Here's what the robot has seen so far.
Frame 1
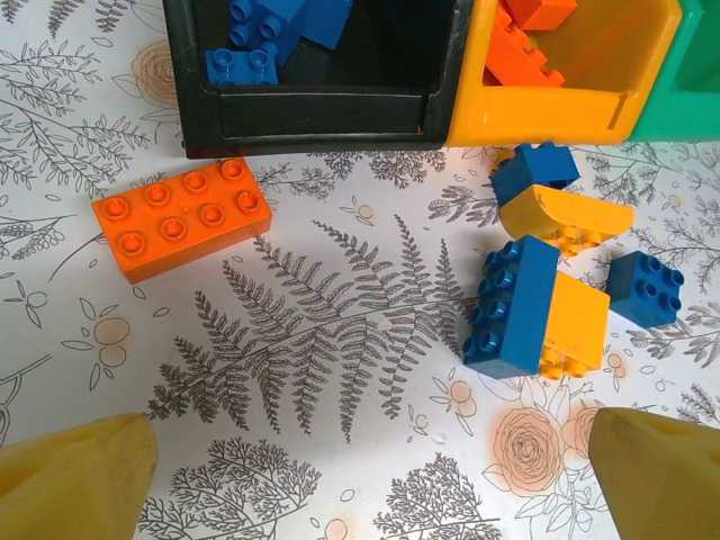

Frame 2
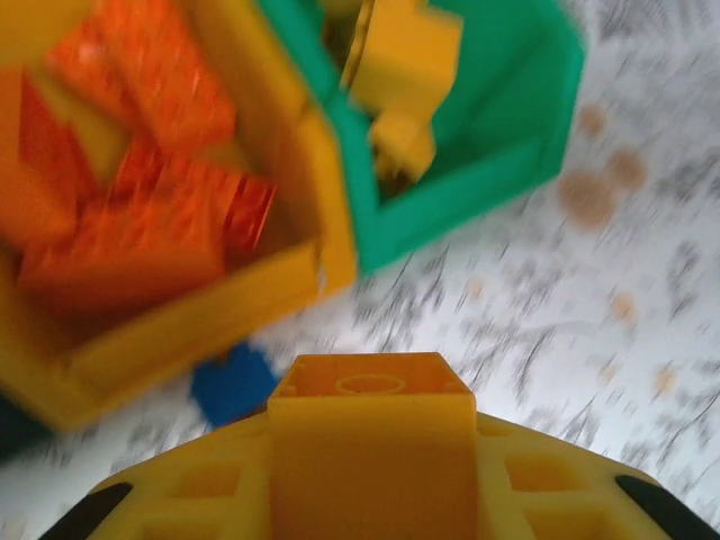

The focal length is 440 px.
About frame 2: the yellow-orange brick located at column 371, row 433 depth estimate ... 66 mm
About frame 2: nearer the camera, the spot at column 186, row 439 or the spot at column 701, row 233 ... the spot at column 186, row 439
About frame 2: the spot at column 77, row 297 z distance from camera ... 153 mm
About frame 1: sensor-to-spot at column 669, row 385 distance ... 246 mm
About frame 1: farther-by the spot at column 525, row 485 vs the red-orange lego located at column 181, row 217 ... 28 mm
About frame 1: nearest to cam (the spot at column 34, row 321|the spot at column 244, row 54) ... the spot at column 34, row 321
